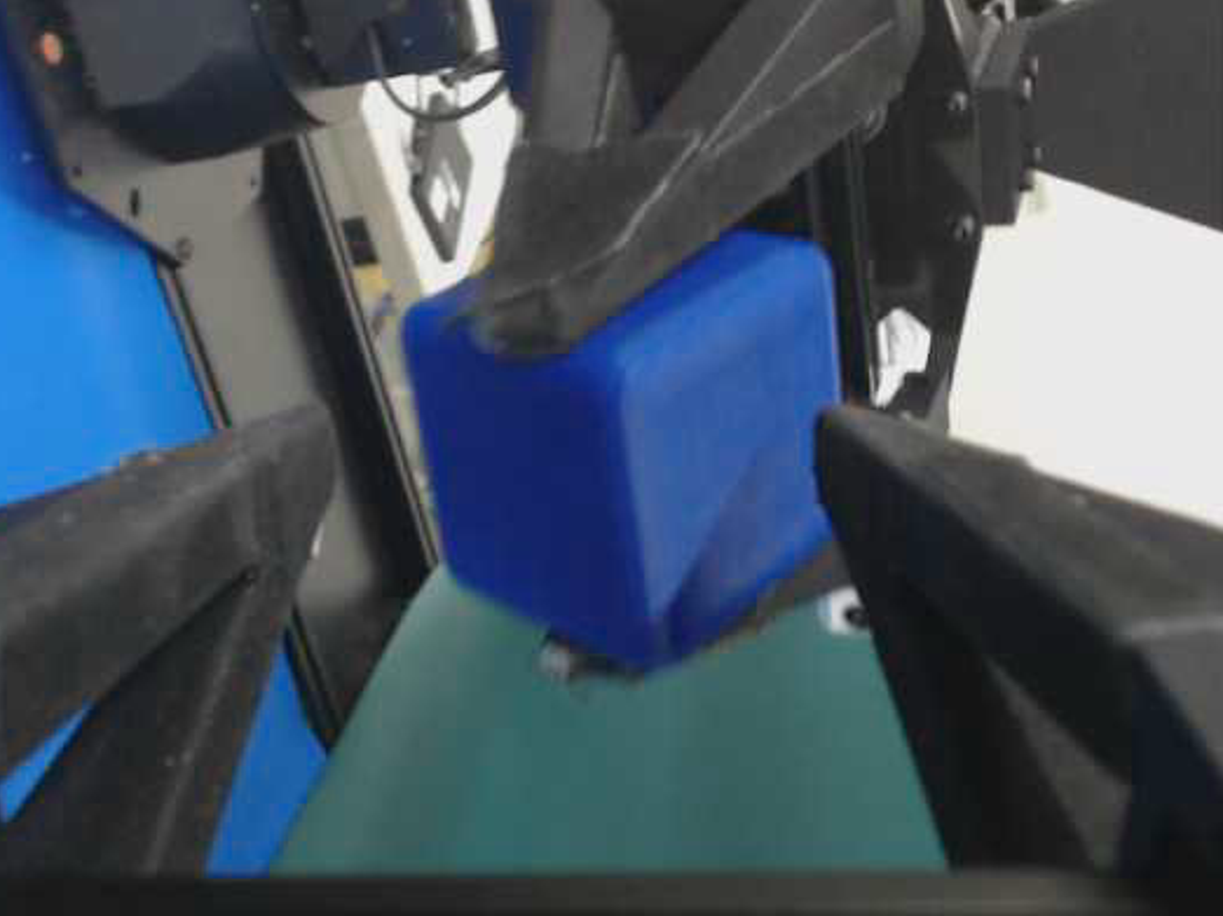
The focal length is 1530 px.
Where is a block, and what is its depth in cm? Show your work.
Pixel: (629, 439)
Opposite edges: (618, 317), (681, 656)
Size in the image = √((681 − 618)² + (656 − 317)²) = 345 px
Physical size ≈ 4.1 cm
Depth = focal length × physical size ÷ size in the image = 1530 × 4.1 ÷ 345 = 18.2 cm
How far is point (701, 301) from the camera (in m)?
0.18
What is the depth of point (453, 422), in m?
0.18
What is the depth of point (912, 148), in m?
0.26
